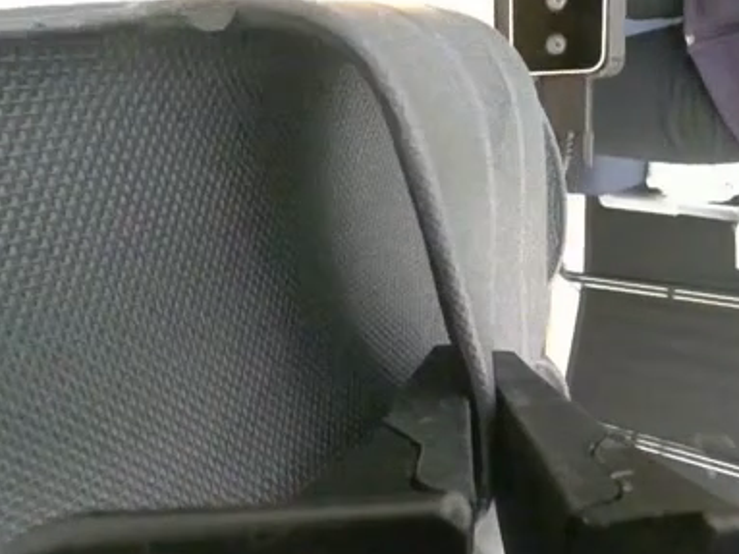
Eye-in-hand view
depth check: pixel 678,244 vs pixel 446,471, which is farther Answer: Pixel 678,244.
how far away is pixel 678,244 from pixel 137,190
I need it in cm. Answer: ~227.4 cm.
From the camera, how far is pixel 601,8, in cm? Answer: ~25.1 cm.
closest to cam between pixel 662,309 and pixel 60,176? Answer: Pixel 60,176.
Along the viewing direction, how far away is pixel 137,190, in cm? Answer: ~11.4 cm.
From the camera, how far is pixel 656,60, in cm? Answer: ~73.5 cm.
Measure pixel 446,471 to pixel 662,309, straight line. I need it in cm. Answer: ~231.1 cm.
